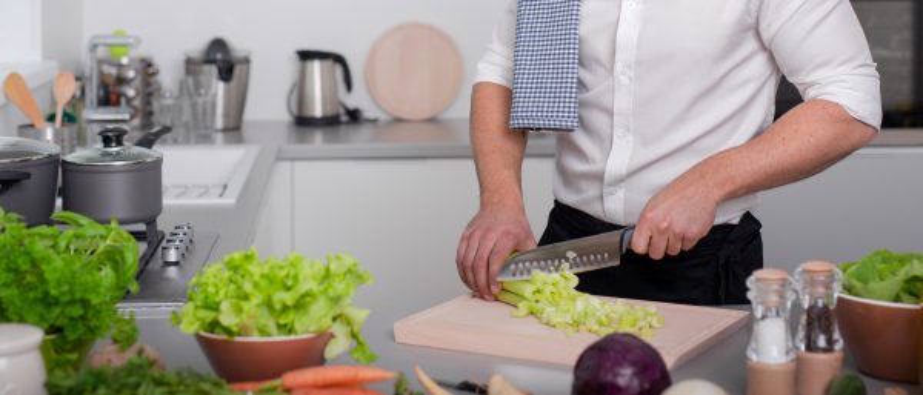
Prompt: What width must the gripper clear to close on the carrot at column 334, row 375? Reply in plain English.
Response: From the image, the width of the carrot at column 334, row 375 is estimated at 0.02m.

Prompt: Estimate how far the leafy greens at column 279, row 300 lies from the carrot at column 334, row 375 in the physical scene. Reply in plain English.
Response: The Euclidean distance from the carrot at column 334, row 375 to the leafy greens at column 279, row 300 measures 0.12m.

Prompt: Could a parallel gripper set to 0.1m close around the chef's knife at column 569, row 255?
Response: Yes

Prompt: How wide is the cooking pot on stove at column 116, row 179, so I know how far to open the claw? Reply in plain English.
Response: The true width of the cooking pot on stove at column 116, row 179 is 0.18m.

Prompt: Compute the real length of the leafy greens at column 279, row 300. Reply in plain English.
Response: At full length, the leafy greens at column 279, row 300 measures close to 0.23m.

